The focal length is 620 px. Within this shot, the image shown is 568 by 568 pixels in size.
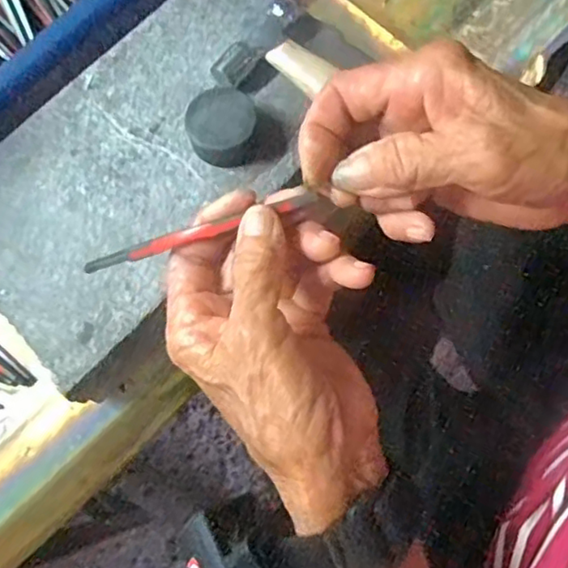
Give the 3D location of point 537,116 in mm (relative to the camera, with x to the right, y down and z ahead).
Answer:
(89, -59, 217)

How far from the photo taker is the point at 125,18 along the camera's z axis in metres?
0.384

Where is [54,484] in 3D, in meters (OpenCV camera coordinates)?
(-0.136, 0.119, 0.366)

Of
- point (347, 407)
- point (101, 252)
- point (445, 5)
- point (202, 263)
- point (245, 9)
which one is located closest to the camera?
point (347, 407)

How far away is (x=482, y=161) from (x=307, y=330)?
0.097m

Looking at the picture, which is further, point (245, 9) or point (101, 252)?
point (245, 9)

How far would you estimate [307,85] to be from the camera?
1.122ft

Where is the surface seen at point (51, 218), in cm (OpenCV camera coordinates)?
(-12.5, -3.5, 33.1)

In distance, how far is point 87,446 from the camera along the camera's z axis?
367 mm

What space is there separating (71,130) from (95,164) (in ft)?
0.084

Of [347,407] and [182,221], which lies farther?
[182,221]

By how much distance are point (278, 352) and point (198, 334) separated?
4.0cm

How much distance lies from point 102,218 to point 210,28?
0.131 metres

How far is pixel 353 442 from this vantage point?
0.728 ft

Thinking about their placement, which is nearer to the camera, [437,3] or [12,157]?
[12,157]

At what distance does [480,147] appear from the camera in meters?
0.211

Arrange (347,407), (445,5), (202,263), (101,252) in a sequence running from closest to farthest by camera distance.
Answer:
(347,407), (202,263), (101,252), (445,5)

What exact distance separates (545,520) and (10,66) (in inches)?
14.70

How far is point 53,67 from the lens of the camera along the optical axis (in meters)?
0.375

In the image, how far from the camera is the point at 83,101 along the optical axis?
0.351m

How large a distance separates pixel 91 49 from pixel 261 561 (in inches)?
12.29

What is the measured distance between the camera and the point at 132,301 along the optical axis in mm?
318

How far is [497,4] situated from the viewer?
428 mm
